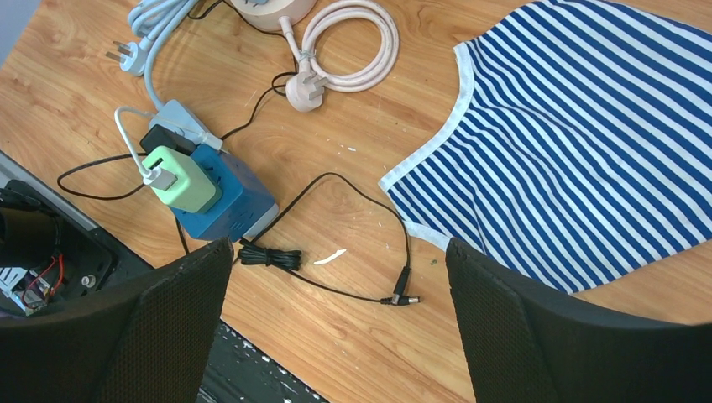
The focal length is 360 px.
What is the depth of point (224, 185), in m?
0.286
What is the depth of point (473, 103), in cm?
33.1
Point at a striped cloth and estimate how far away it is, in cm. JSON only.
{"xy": [559, 175], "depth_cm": 29.3}
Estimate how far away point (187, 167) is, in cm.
25.4
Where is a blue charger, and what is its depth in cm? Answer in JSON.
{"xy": [243, 211], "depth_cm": 30.3}
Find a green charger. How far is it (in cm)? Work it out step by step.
Location: (194, 193)
Edge pixels: (150, 153), (207, 210)
Apparent size = sqrt((207 - 150)**2 + (210 - 153)**2) = 81 px
Physical size ~ 5.6 cm
Distance = focal length * physical size / apparent size = 360 * 5.6 / 81 = 24.9 cm
